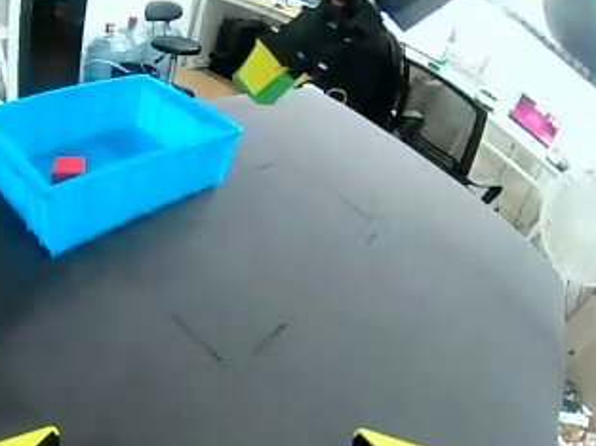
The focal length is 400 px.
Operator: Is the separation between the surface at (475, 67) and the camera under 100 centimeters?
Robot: no
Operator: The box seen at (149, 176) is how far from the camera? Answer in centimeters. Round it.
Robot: 33 centimeters
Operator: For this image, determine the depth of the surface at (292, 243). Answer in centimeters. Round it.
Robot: 41 centimeters
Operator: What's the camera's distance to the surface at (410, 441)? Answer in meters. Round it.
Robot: 0.28 meters
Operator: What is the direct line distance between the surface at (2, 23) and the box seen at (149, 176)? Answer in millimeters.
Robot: 1672 millimeters
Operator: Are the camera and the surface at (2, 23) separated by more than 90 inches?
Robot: no
